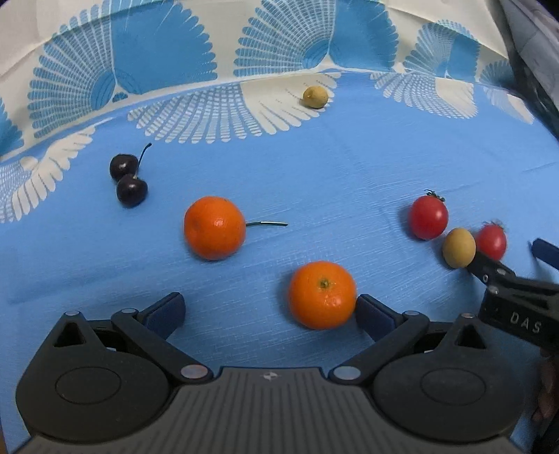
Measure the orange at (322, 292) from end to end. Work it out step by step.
Real span: about 3.7 cm
Edges: (322, 261), (322, 329)
Span in the image = 329 - 261 = 68 px
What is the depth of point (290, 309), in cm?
13.6
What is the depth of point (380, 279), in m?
0.154
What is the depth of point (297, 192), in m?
0.194
